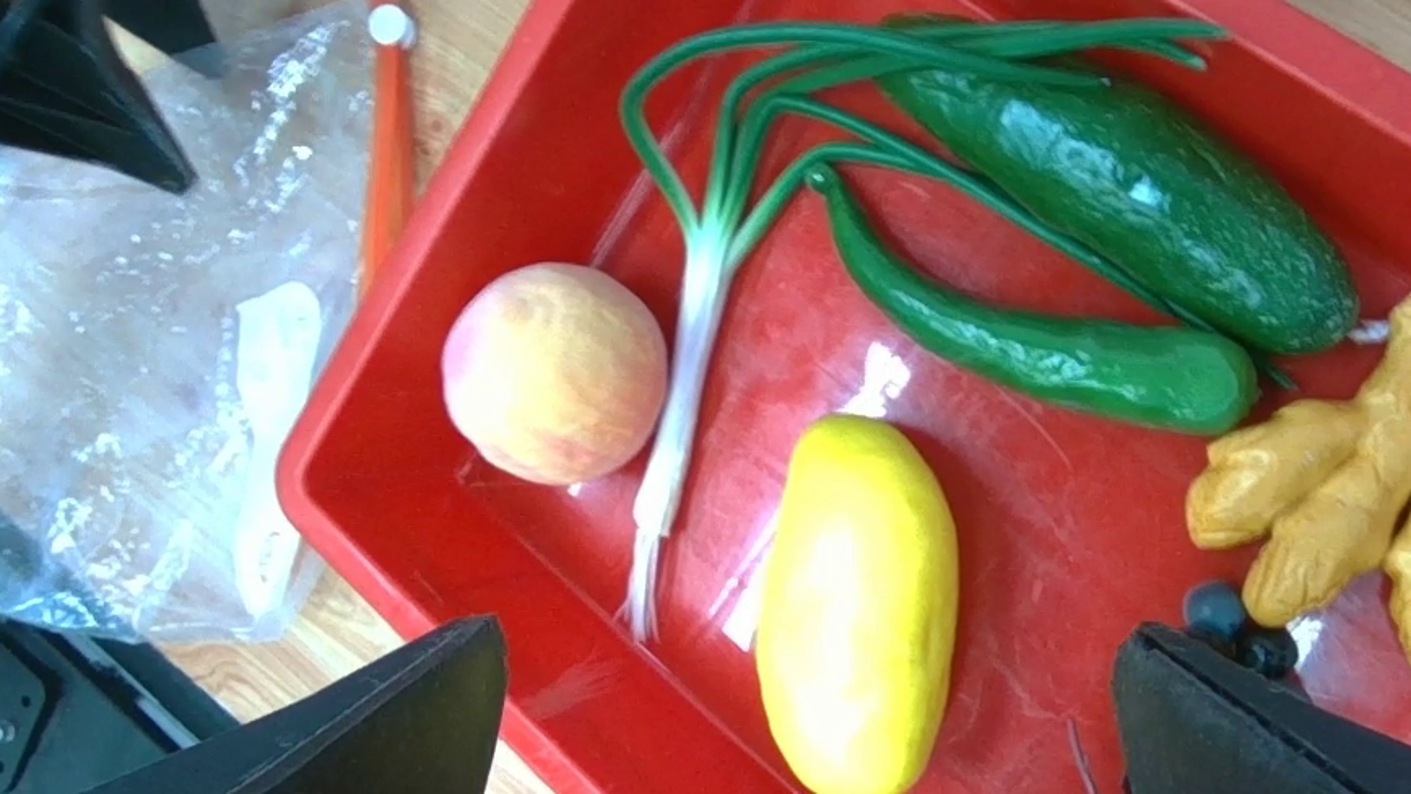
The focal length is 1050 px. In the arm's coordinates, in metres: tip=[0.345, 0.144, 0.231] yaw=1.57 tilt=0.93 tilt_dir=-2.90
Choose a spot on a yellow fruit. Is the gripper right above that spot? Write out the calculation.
Yellow fruit: pixel (857, 606)
Spot straight below the gripper: (1011, 573)
Error right in the image: about -0.037 m
Error up in the image: about -0.007 m
Image right, in the arm's axes = (cos(yaw), sin(yaw)) = (cos(1.57), sin(1.57)) = (0.001, 1.000)
Image up, in the arm's axes = (-sin(yaw), cos(yaw)) = (-1.000, 0.001)
Move = error right * image right + error up * image up = -0.037 * (0.001, 1.000) + (-0.007) * (-1.000, 0.001) = (0.007, -0.037) m
Target = tip + move = (0.345, 0.144) + (0.007, -0.037) = (0.352, 0.107) m
Length of the move = sqrt(0.007^2 + (-0.037)^2) = 0.038 m
Lined up (within 0.02 m)? 0.038 >= 0.02, so no
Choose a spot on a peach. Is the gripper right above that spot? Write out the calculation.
Peach: pixel (553, 371)
Spot straight below the gripper: (1011, 573)
Error right in the image: about -0.133 m
Error up in the image: about 0.066 m
Image right, in the arm's axes = (cos(yaw), sin(yaw)) = (cos(1.57), sin(1.57)) = (0.001, 1.000)
Image up, in the arm's axes = (-sin(yaw), cos(yaw)) = (-1.000, 0.001)
Move = error right * image right + error up * image up = -0.133 * (0.001, 1.000) + 0.066 * (-1.000, 0.001) = (-0.066, -0.133) m
Target = tip + move = (0.345, 0.144) + (-0.066, -0.133) = (0.279, 0.011) m
Length of the move = sqrt((-0.066)^2 + (-0.133)^2) = 0.148 m
Lined up (within 0.02 m)? 0.148 >= 0.02, so no
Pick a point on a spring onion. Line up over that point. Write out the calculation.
Spring onion: pixel (683, 355)
Spot straight below the gripper: (1011, 573)
Error right in the image: about -0.112 m
Error up in the image: about 0.078 m
Image right, in the arm's axes = (cos(yaw), sin(yaw)) = (cos(1.57), sin(1.57)) = (0.001, 1.000)
Image up, in the arm's axes = (-sin(yaw), cos(yaw)) = (-1.000, 0.001)
Move = error right * image right + error up * image up = -0.112 * (0.001, 1.000) + 0.078 * (-1.000, 0.001) = (-0.078, -0.112) m
Target = tip + move = (0.345, 0.144) + (-0.078, -0.112) = (0.267, 0.032) m
Length of the move = sqrt((-0.078)^2 + (-0.112)^2) = 0.136 m
Lined up before the move (within 0.02 m)? 0.136 >= 0.02, so no
